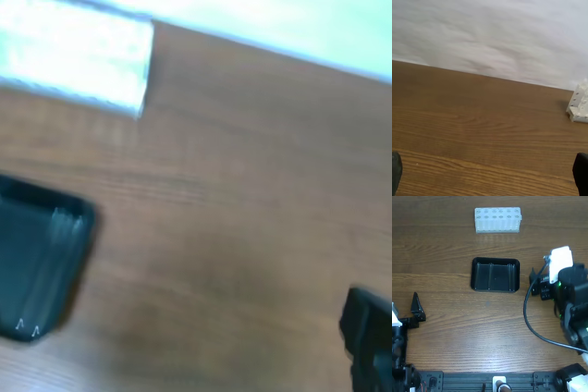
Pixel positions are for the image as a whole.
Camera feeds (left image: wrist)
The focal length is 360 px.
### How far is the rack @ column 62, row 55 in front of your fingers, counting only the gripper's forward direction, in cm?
Roughly 33.0 cm ahead of the tips.

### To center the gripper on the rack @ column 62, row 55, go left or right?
The answer is left.

